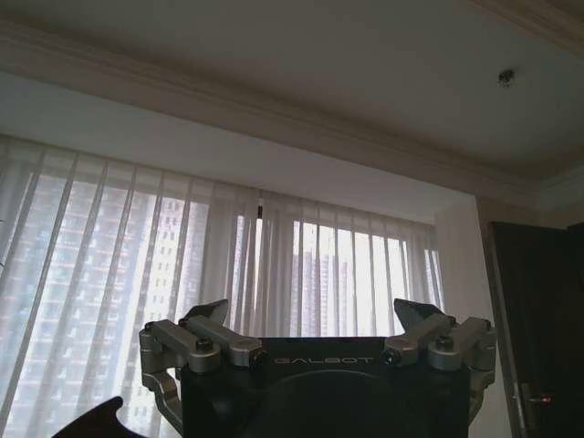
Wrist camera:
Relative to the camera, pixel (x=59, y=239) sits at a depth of 218.9 cm.
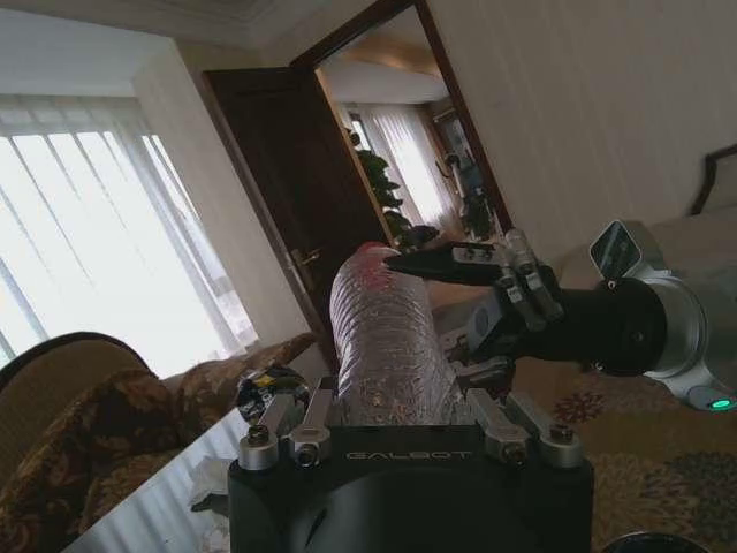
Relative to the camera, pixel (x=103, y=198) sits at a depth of 266.9 cm.
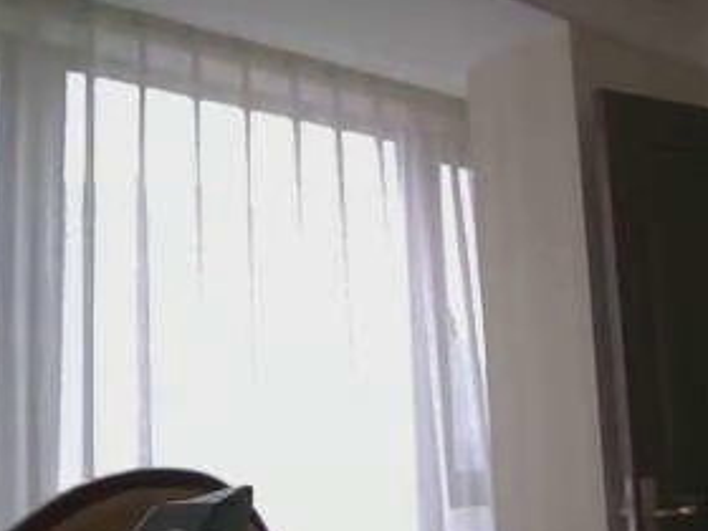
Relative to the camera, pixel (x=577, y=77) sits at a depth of 263.2 cm.
